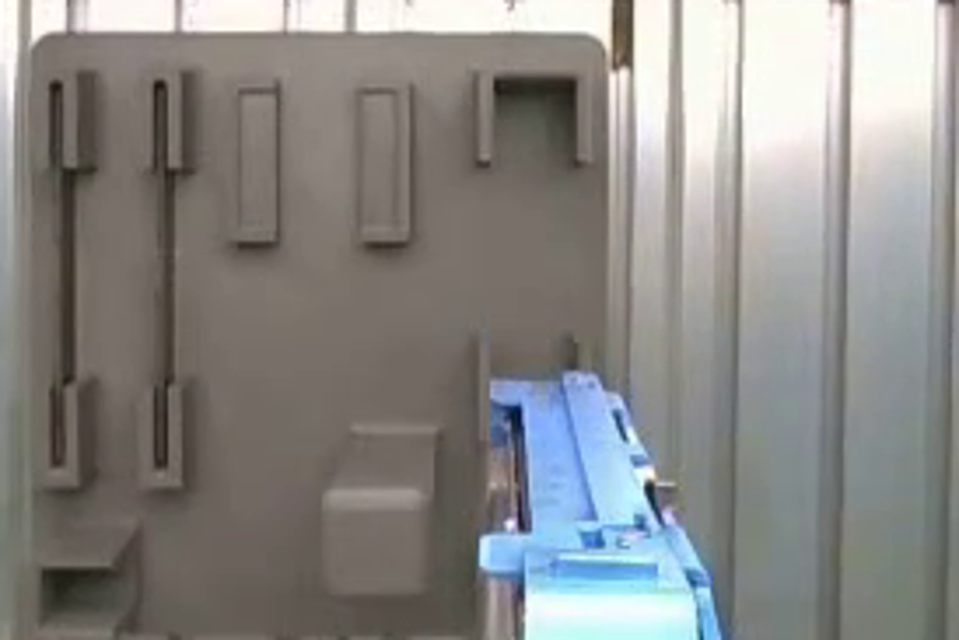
I'd like the distance from the camera to the grey holder @ (299, 236).

~497 millimeters.

Tell me the width of the grey holder @ (299, 236) in the real world.

~201 millimeters.

